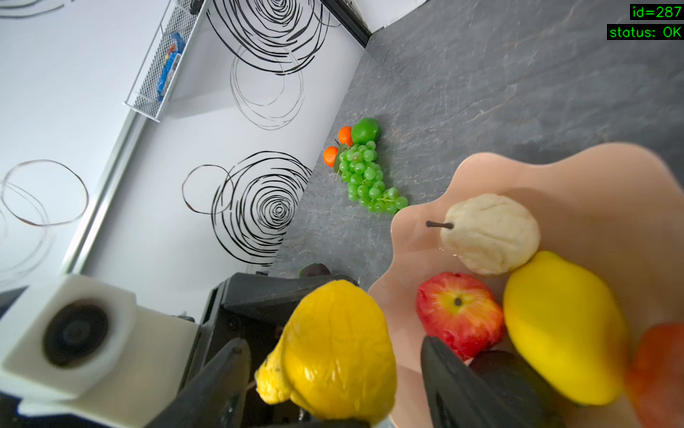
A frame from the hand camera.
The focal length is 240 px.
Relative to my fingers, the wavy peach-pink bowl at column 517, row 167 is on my right.
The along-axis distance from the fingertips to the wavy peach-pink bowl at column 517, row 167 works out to 0.14 m.
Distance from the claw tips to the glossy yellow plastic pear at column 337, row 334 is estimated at 0.01 m.
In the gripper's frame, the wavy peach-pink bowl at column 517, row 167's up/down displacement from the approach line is 0.03 m up.
